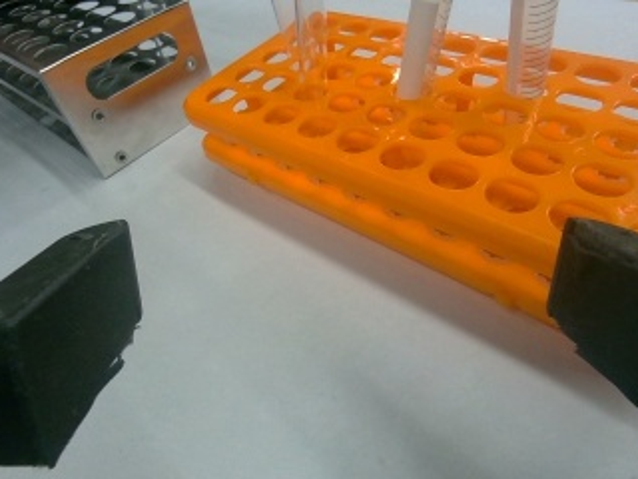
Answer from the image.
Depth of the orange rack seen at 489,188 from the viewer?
About 0.158 m
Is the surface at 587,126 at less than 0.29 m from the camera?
Yes
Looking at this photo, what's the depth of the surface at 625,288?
About 0.070 m
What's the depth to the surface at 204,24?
About 0.425 m
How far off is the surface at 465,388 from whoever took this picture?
About 0.160 m
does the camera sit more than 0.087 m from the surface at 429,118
Yes
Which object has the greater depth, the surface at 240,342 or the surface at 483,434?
The surface at 240,342
